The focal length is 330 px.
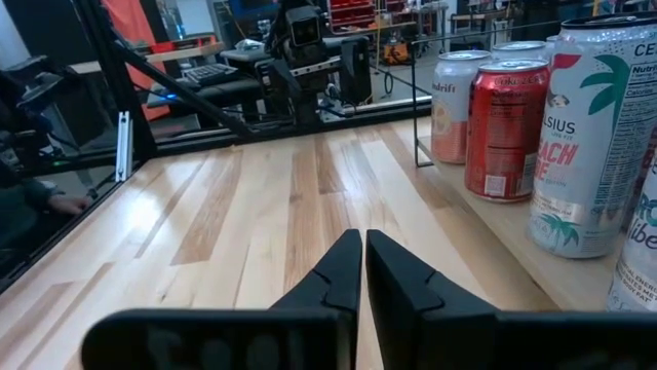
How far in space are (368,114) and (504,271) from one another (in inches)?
19.43

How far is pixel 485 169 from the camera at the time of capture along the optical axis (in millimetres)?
306

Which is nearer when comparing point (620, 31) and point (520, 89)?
point (620, 31)

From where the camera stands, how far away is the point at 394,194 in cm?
44.4

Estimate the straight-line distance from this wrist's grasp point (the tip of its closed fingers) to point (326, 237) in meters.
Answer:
0.276

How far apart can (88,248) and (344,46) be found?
47.9 cm

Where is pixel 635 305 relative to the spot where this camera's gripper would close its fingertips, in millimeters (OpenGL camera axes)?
(145, -42, -60)

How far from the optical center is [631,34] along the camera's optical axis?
0.169 meters

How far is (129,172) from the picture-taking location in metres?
0.653

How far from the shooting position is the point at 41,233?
484 millimetres

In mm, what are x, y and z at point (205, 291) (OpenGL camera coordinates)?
(-126, -104, -331)

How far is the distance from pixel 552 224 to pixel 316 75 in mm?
452

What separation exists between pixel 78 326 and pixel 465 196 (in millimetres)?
398

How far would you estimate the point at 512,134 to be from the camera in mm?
281

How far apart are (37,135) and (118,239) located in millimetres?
536

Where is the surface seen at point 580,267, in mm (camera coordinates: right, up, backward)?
(175, -57, -233)

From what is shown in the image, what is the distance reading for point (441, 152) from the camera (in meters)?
0.406

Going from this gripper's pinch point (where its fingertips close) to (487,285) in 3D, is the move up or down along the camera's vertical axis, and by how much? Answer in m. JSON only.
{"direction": "down", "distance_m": 0.067}

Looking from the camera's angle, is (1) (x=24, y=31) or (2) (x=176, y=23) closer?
(1) (x=24, y=31)

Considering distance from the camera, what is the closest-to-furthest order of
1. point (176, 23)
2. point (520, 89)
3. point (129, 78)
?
point (520, 89) → point (129, 78) → point (176, 23)

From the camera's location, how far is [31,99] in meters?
0.743

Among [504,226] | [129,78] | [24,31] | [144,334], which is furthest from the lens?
[24,31]

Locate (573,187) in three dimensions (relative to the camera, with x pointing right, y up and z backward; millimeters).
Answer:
(159, 0, -217)

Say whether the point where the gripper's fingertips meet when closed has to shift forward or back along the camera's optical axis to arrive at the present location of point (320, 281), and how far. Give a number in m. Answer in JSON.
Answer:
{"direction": "back", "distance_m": 0.039}

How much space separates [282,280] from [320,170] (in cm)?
24.8

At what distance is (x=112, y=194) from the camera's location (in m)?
0.581

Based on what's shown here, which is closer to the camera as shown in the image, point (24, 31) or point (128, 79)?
point (128, 79)
